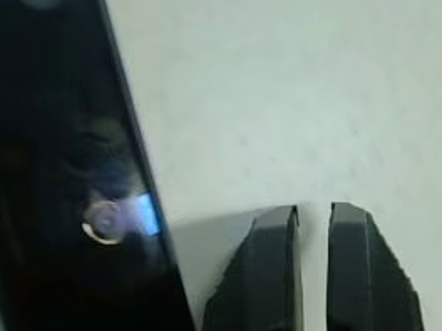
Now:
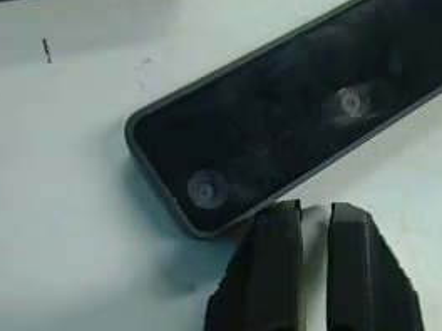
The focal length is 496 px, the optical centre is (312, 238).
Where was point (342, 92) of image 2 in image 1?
moved
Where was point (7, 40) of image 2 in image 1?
out of view
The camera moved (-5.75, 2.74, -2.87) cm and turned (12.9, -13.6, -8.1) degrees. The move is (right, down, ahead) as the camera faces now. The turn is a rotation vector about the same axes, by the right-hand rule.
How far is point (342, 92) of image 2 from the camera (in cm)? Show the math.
Match in image 1: it moved, so can't triangulate
Estimated depth ≈ 10.7 cm
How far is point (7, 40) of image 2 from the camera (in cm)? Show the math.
Match in image 1: out of view, so can't triangulate
Estimated depth ≈ 10.0 cm
